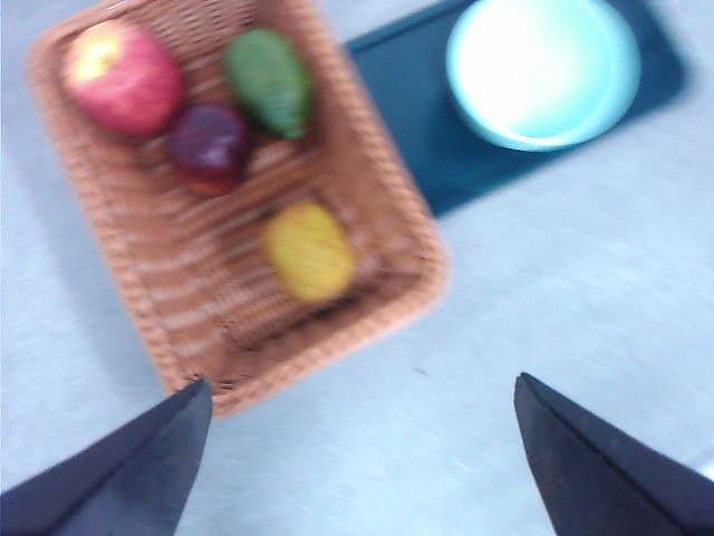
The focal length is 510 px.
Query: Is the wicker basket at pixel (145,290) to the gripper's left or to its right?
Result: That's left.
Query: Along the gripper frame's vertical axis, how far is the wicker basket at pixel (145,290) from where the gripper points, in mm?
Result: Go 58 millimeters down.
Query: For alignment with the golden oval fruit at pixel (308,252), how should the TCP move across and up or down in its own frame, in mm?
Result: To center the golden oval fruit at pixel (308,252) on the tool axis, the gripper moves 39 millimeters to the left and 37 millimeters down.
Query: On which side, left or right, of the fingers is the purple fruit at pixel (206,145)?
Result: The answer is left.
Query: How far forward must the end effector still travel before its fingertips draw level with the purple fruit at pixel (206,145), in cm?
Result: The purple fruit at pixel (206,145): 24 centimeters.
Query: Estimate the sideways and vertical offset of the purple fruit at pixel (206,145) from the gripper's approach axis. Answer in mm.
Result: Go 106 millimeters to the left and 30 millimeters up.
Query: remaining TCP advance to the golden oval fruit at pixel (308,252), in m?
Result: 0.21 meters or so.
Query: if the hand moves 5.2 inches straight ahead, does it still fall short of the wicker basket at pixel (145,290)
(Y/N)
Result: Y.
